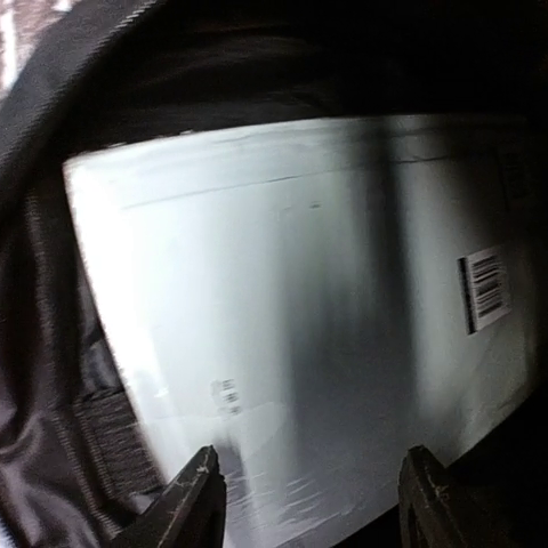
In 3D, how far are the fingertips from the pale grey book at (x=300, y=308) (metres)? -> It's 0.047 m.
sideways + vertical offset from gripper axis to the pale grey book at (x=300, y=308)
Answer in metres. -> Move 0.004 m to the left and 0.028 m up.
